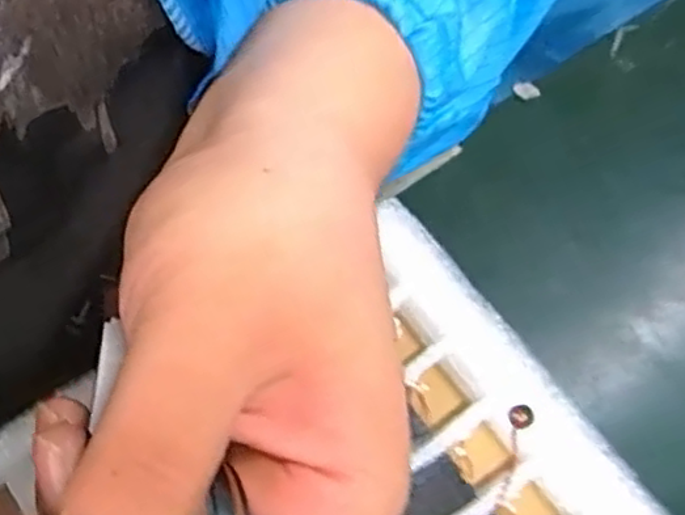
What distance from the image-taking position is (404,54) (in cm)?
22.3

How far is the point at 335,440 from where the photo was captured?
0.150 metres

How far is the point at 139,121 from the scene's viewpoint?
0.763 ft

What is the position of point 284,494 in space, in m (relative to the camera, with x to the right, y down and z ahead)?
(-0.012, 0.047, 0.148)

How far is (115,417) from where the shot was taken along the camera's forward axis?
4.95 inches

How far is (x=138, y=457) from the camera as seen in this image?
0.400ft

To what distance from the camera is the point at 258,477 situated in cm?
15.1

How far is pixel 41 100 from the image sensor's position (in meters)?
0.208

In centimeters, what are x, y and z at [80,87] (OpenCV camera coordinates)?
(-7.6, -4.8, 21.6)

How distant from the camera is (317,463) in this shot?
0.491ft

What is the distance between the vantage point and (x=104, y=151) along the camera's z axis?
23.2cm

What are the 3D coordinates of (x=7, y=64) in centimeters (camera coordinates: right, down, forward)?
(-8.6, -4.9, 19.0)
